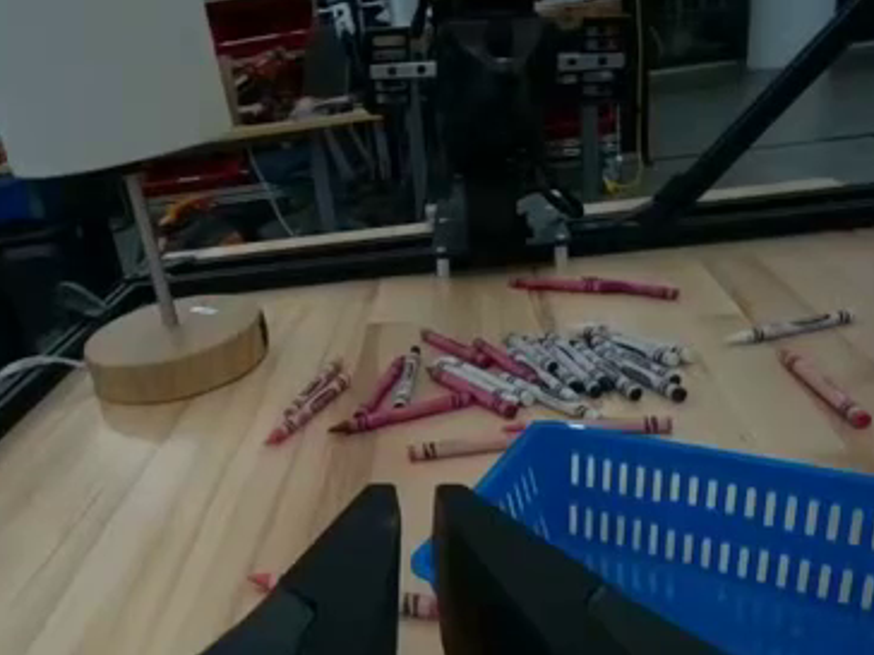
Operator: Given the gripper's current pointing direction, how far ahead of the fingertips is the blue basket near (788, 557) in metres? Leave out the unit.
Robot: 0.163
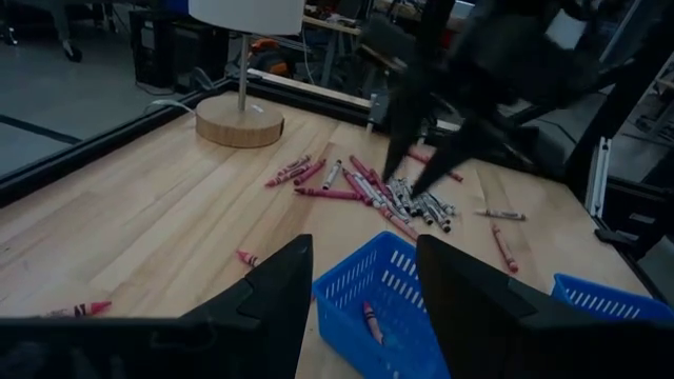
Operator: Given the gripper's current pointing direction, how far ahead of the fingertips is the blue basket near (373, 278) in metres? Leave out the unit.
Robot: 0.190
